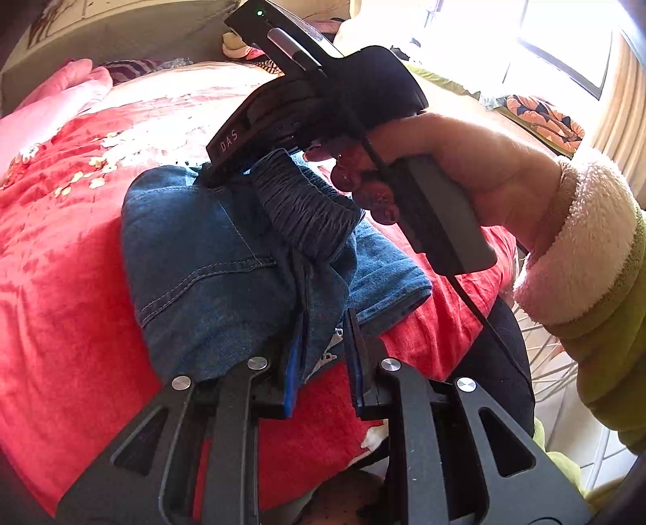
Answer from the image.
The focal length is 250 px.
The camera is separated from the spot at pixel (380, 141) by 0.09 m.
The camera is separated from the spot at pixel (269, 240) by 0.13 m.
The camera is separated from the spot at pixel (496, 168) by 0.08 m.
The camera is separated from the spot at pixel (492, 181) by 0.09 m.
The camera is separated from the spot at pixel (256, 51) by 1.17 m.
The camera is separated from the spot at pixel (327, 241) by 0.12 m.
